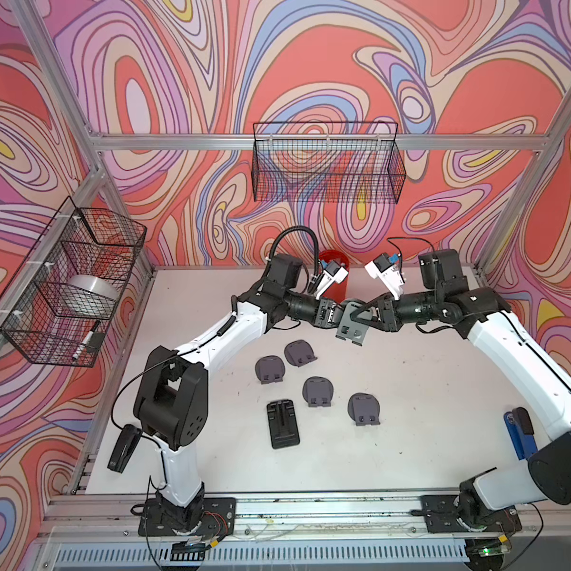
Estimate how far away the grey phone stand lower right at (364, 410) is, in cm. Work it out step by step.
Edge pixels: (346, 410), (381, 410)
Actual size ≈ 8.9 cm
Apparent size = 381 − 346 = 35 px
Focal length ≈ 350 px
Depth = focal length × actual size ÷ apparent size = 350 × 8.9 ÷ 35 = 89.0 cm
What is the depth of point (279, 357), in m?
1.000
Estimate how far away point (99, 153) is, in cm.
91.5
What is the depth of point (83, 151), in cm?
89.8
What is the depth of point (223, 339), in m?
0.554
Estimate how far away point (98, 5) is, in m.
0.708
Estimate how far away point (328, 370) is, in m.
0.973
